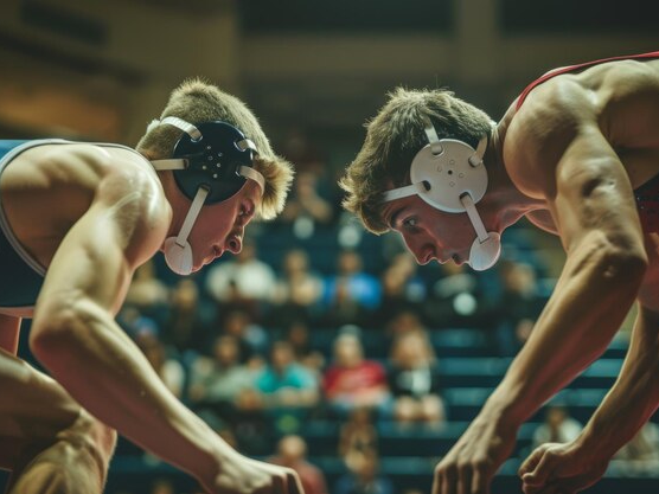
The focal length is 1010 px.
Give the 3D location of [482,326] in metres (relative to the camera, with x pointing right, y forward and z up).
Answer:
(1.82, 11.96, -0.94)

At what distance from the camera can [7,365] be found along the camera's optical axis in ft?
9.79

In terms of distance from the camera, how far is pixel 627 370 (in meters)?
3.62

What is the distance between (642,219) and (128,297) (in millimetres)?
9764

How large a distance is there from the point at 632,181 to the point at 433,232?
80 cm

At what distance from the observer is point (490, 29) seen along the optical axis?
1699 centimetres

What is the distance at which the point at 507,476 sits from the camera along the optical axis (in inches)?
377

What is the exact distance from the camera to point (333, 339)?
38.7 feet

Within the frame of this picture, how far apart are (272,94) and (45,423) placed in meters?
14.2

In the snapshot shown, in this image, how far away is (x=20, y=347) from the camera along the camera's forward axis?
898 centimetres

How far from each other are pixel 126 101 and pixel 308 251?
5026 mm

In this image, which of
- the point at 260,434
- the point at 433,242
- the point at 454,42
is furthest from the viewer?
the point at 454,42

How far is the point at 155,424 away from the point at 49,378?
2.68ft

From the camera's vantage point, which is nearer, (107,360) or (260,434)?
(107,360)

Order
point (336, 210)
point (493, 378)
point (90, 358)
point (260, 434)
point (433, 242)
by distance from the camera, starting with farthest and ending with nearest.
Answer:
point (336, 210)
point (493, 378)
point (260, 434)
point (433, 242)
point (90, 358)

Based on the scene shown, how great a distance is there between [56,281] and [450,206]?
5.14 ft

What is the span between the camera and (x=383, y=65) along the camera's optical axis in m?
17.4

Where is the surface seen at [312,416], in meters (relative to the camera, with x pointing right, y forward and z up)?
(-0.18, 10.36, -1.74)

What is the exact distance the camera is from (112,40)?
55.0 feet

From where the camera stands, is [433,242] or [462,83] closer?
[433,242]

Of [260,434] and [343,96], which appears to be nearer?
[260,434]

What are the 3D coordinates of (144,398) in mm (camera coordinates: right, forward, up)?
(-428, 2323, -350)

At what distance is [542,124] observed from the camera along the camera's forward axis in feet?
9.52
